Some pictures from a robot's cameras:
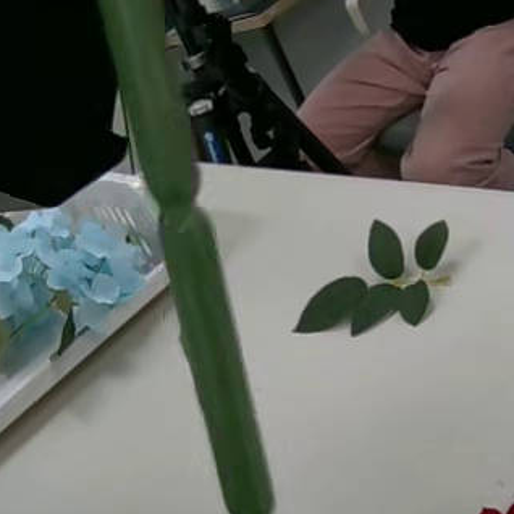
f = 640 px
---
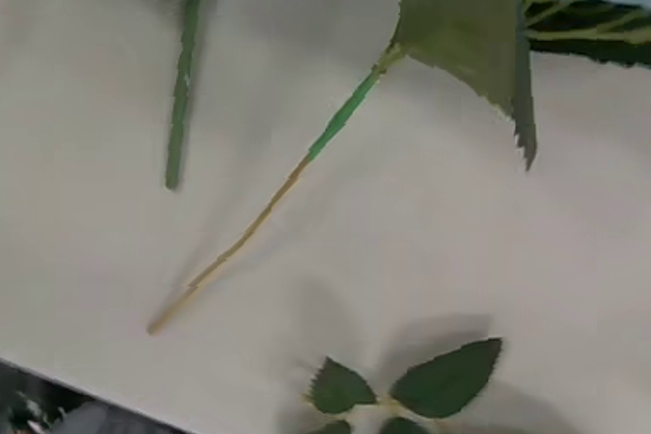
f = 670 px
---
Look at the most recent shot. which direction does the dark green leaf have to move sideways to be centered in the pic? left
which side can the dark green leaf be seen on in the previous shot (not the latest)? right
